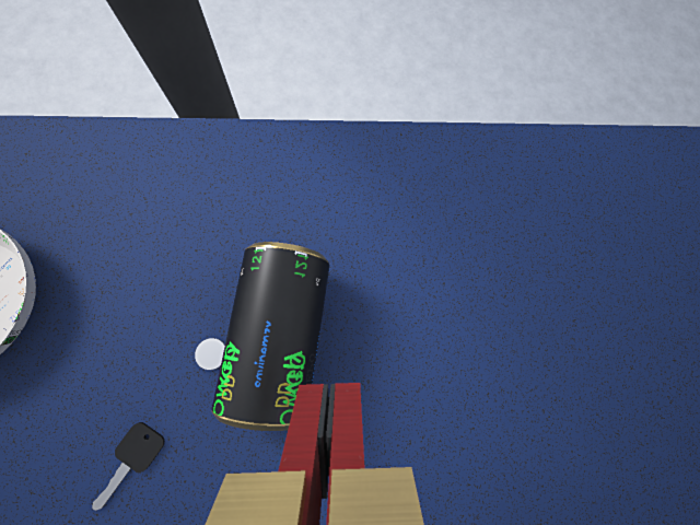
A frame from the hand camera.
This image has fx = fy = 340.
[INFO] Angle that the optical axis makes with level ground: 76°
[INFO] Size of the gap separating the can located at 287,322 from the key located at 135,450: 6 centimetres
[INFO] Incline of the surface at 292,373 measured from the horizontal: 36°
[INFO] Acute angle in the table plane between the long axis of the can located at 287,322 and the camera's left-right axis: 83°
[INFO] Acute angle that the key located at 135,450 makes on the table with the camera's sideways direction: 57°
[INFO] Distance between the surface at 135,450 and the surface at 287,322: 16 centimetres
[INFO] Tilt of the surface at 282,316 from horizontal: 12°
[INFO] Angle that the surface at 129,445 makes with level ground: 0°
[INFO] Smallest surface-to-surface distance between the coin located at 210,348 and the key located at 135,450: 6 centimetres
